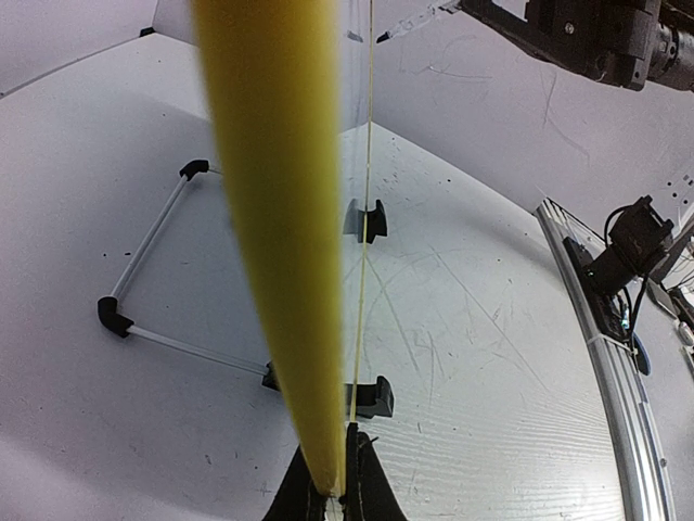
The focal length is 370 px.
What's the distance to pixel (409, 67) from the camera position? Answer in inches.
19.0

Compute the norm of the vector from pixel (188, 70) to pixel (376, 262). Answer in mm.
352

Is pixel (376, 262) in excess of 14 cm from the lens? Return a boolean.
true

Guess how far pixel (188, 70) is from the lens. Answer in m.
0.415

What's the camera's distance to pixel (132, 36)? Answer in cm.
45.9

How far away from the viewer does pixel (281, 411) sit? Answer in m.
0.188

